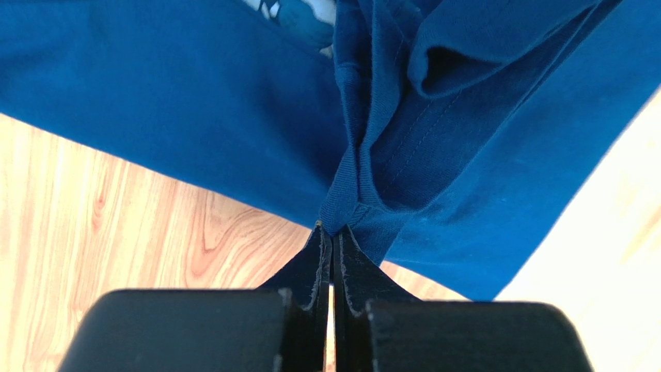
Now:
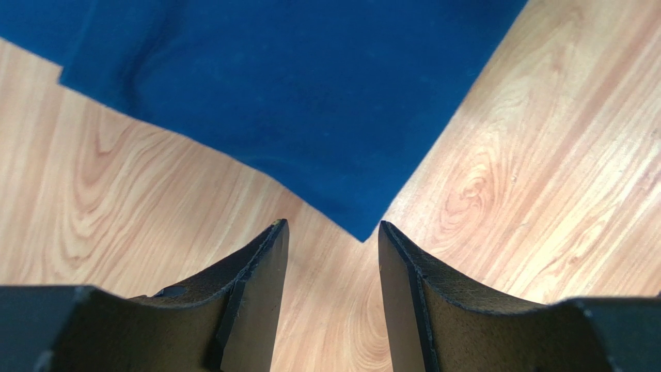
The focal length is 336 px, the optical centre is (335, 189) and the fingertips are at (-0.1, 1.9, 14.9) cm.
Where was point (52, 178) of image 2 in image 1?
[165, 272]
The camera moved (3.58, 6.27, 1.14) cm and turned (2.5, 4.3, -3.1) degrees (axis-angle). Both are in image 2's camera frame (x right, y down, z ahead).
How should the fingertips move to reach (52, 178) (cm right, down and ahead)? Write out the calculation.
Match in image 1: (165, 272)
Lens distortion: small
With the camera's turn undone = (165, 272) rotated by (-2.5, -4.3, 3.1) degrees = (125, 281)
Shift in y = 281 - 178 = 103 px
Pixels from centre = 281 - 189 = 92 px
Depth = (focal length * move down - pixels from centre * move ahead) / shift = (336 * 6.27 - 92 * 1.14) / 103 = (2106.72 - 104.88) / 103 = 2001.84 / 103 = 19.4 cm
Right of the camera: about -16.5 cm
Down from the camera: about -0.6 cm
From the fingertips = (right, down, depth) - fingertips = (-16.5, -0.6, 19.4) - (-0.1, 1.9, 14.9) = (-16.4, -2.5, 4.5) cm
Between the fingers? no
